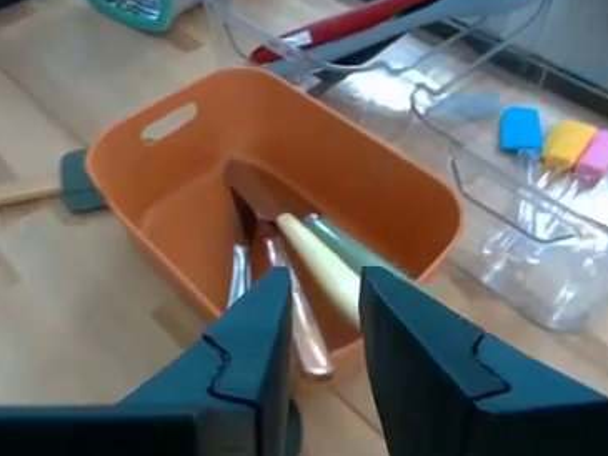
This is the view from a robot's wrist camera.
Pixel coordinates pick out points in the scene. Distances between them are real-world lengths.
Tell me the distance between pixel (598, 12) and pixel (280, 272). approx. 18.3 in
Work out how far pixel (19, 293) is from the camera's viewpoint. approx. 13.5 in
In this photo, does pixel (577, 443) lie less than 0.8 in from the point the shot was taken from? no
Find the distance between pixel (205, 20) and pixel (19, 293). approx. 13.5 in
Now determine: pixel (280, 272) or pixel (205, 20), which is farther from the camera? pixel (205, 20)
